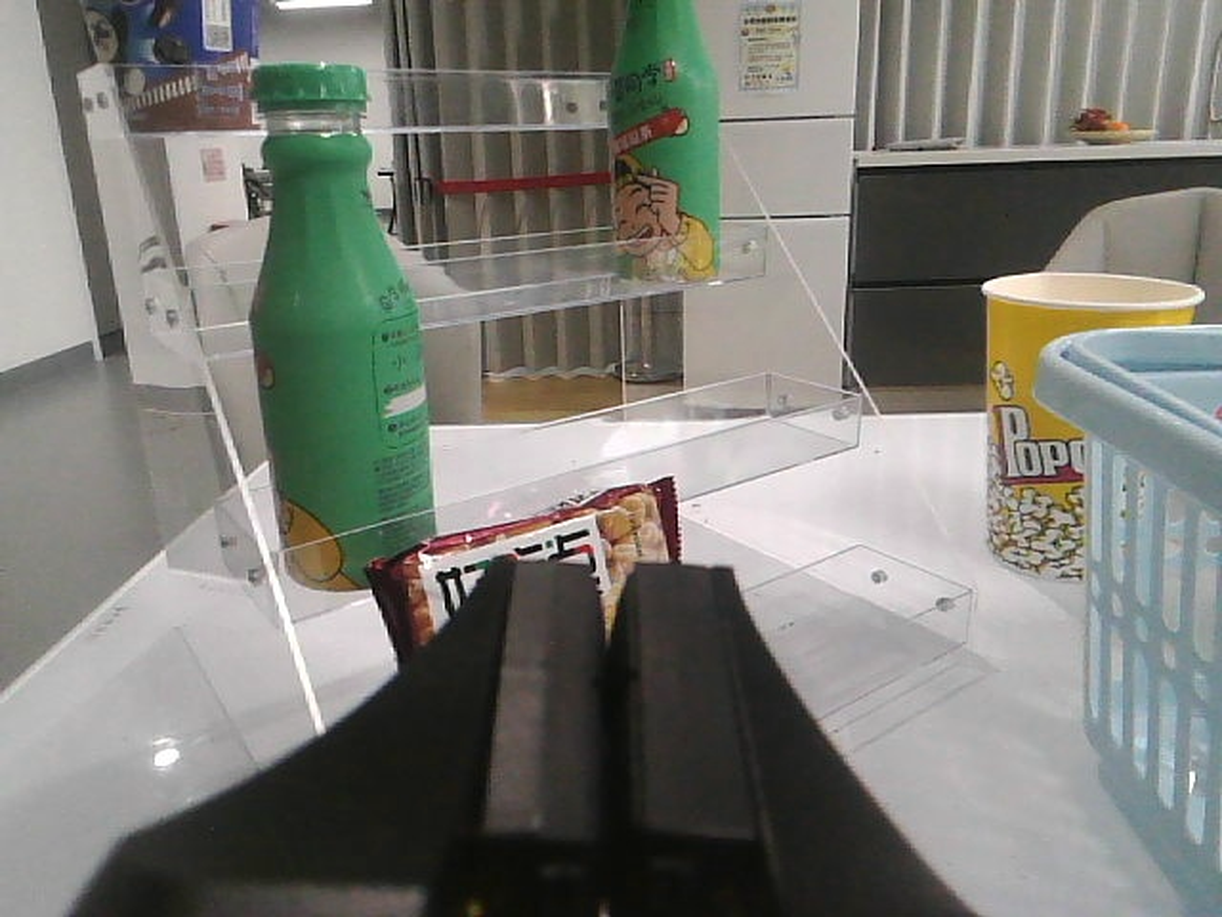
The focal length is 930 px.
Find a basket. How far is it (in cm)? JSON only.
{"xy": [1138, 386], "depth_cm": 32.4}
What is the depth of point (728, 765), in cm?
7.5
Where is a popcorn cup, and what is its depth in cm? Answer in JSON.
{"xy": [1037, 453], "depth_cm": 57.1}
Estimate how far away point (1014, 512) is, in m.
0.596
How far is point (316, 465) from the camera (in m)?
0.371
